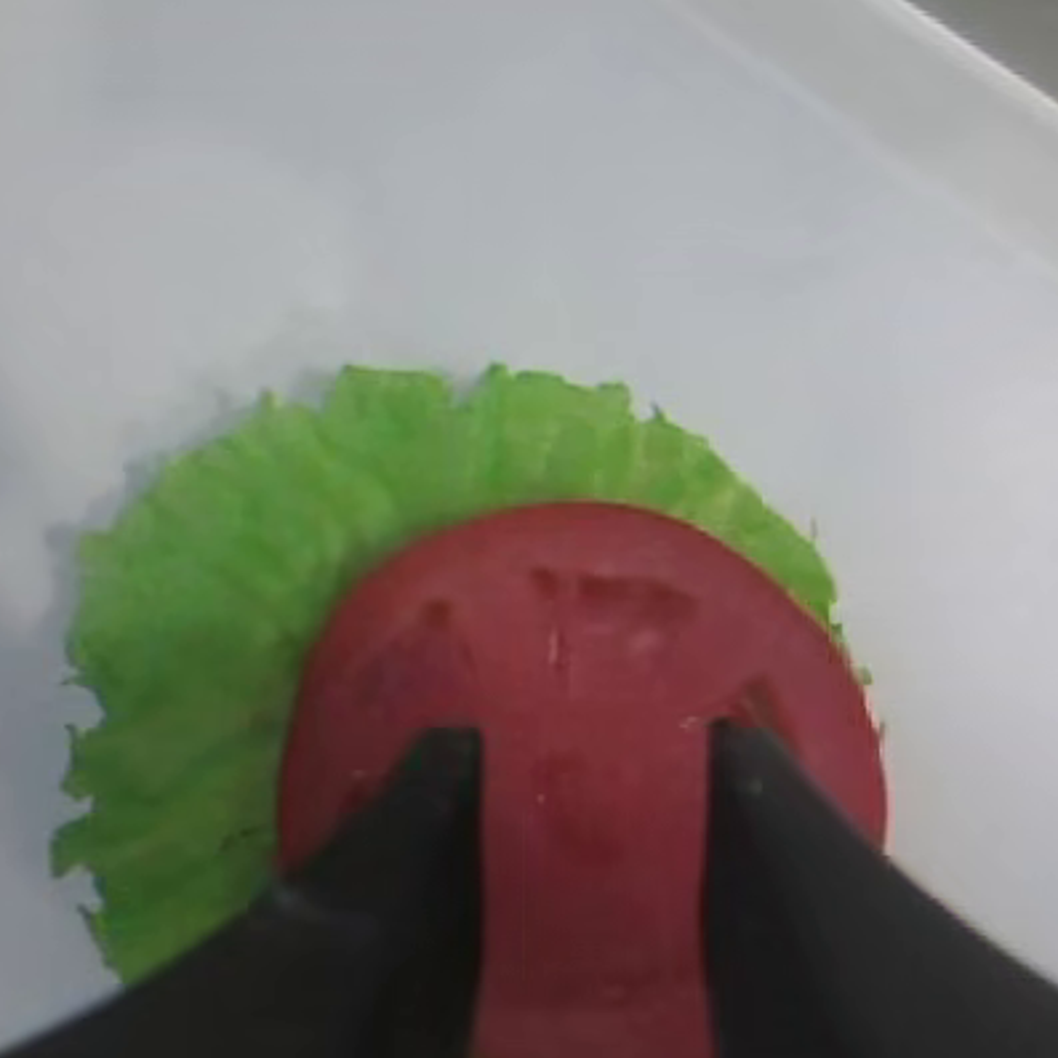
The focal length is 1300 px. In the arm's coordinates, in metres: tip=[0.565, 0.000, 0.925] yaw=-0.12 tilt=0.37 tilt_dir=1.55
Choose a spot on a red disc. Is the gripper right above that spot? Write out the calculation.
Red disc: pixel (579, 654)
Where the gripper would land: (608, 737)
Offset right in the picture ≈ -0.004 m
Offset up in the picture ≈ 0.012 m
Picture right, in the arm's axes = (cos(yaw), sin(yaw)) = (cos(-0.12), sin(-0.12)) = (0.993, -0.120)
Picture up, in the arm's axes = (-sin(yaw), cos(yaw)) = (0.120, 0.993)
Move = offset right × picture right + offset up × picture up = -0.004 × (0.993, -0.120) + 0.012 × (0.120, 0.993) = (-0.003, 0.012) m
Goal = tip + move = (0.565, 0.000) + (-0.003, 0.012) = (0.562, 0.012) m
Distance to move = √((-0.003)² + 0.012²) = 0.012 m
Lined up (within 0.02 m)? 0.012 < 0.02, so yes
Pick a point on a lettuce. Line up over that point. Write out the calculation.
Lettuce: pixel (177, 638)
Where the gripper would land: (608, 737)
Offset right in the picture ≈ -0.063 m
Offset up in the picture ≈ 0.013 m
Picture right, in the arm's axes = (cos(yaw), sin(yaw)) = (cos(-0.12), sin(-0.12)) = (0.993, -0.120)
Picture up, in the arm's axes = (-sin(yaw), cos(yaw)) = (0.120, 0.993)
Move = offset right × picture right + offset up × picture up = -0.063 × (0.993, -0.120) + 0.013 × (0.120, 0.993) = (-0.061, 0.020) m
Goal = tip + move = (0.565, 0.000) + (-0.061, 0.020) = (0.504, 0.020) m
Distance to move = √((-0.061)² + 0.020²) = 0.064 m
Already lined up (within 0.02 m)? 0.064 ≥ 0.02, so no
